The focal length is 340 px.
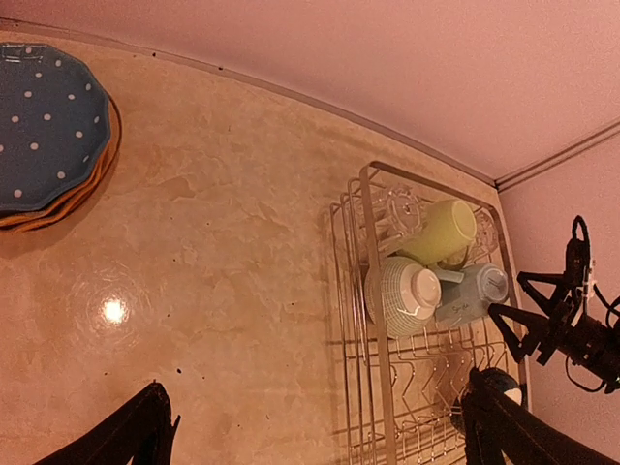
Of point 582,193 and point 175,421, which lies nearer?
point 175,421

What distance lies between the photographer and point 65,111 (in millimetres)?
254

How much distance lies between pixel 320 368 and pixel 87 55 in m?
0.491

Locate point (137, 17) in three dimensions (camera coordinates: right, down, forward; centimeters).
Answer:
(-23.5, -29.1, 35.7)

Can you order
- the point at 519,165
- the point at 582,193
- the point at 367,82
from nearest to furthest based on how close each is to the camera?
the point at 367,82 → the point at 582,193 → the point at 519,165

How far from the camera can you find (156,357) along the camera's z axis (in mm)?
288

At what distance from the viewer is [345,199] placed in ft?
1.589

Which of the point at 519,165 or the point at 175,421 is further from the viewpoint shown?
the point at 519,165

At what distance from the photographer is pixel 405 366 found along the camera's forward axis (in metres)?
0.448

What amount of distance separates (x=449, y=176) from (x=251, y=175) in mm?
460

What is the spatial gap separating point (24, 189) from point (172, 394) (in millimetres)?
227

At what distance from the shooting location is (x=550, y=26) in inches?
14.52

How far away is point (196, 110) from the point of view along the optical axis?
401 mm

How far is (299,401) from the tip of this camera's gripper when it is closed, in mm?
291

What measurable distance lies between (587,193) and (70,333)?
1.012 m

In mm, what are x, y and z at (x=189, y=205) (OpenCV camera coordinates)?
(-133, -30, 358)

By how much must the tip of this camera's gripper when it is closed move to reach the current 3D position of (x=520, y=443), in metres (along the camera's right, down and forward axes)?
(0.047, -0.003, -0.036)

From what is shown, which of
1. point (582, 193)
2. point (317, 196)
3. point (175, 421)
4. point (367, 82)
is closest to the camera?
point (175, 421)

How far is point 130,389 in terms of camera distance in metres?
0.264

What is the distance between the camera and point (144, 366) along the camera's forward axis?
0.916ft

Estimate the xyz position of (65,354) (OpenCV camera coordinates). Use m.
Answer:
(-0.223, 0.110, 0.241)

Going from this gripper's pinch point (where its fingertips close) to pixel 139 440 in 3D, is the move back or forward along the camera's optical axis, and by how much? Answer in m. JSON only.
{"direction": "back", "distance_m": 0.021}

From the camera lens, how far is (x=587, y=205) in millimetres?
652

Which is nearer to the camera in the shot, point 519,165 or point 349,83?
point 349,83

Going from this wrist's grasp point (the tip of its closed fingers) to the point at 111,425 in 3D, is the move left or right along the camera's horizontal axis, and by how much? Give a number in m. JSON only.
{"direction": "left", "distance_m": 0.051}

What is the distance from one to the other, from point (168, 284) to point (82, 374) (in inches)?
4.93

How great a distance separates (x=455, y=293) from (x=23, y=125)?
53.1cm
